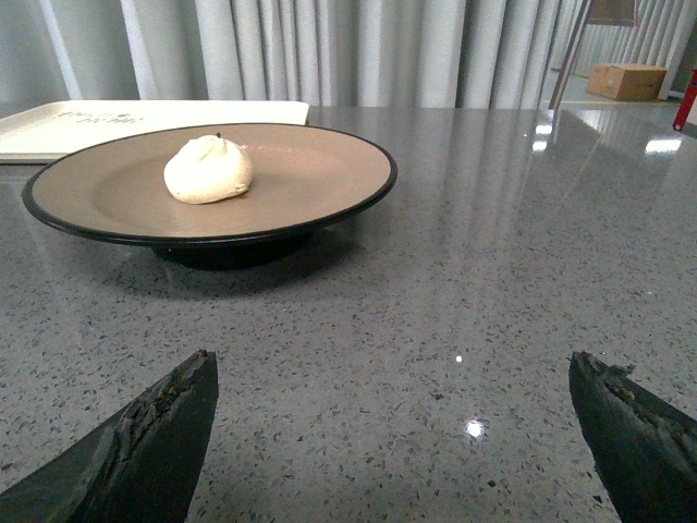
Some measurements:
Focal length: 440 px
Find the difference in distance from the camera, point (569,53) versus point (433,172). Measure in cm. A rough figure will do. Number only.
30

What is the true 3D distance from point (399,94) to point (429,245)? Measure in cm. A rough figure will do. Number only.
53

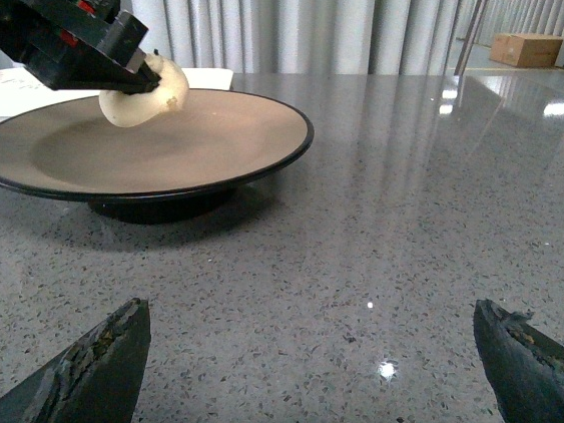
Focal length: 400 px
What is the true 3D distance from point (204,312) to point (88,135)? Measure in cm. A rough figure will do. Number only.
21

